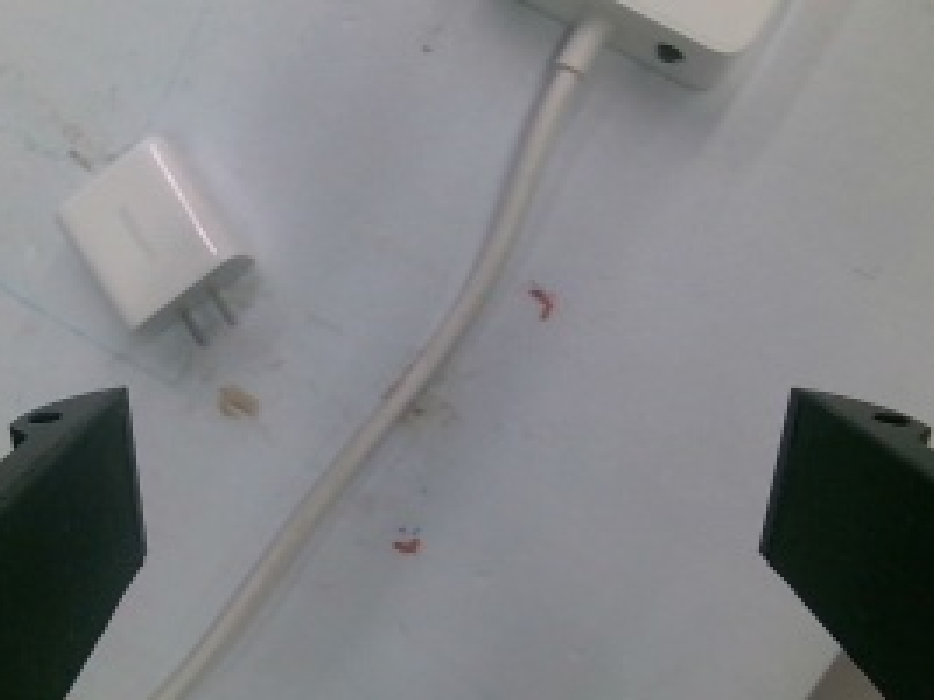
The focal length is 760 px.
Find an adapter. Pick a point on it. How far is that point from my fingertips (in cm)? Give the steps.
Where the fingertips would meet: at (450, 470), depth ~ 11.4 cm
Adapter: at (159, 232), depth ~ 24.3 cm
Forward = object depth - fingertip depth = 24.3 - 11.4 = 12.9 cm
Right of the fingertips ~ -8.2 cm
Down from the fingertips ~ -6.7 cm
Total distance = sqrt(forward**2 + right**2 + down**2) = sqrt(12.9**2 + (-8.2)**2 + (-6.7)**2) = 16.7 cm
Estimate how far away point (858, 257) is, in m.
0.240
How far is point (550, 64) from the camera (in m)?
0.248
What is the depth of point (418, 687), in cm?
27.2
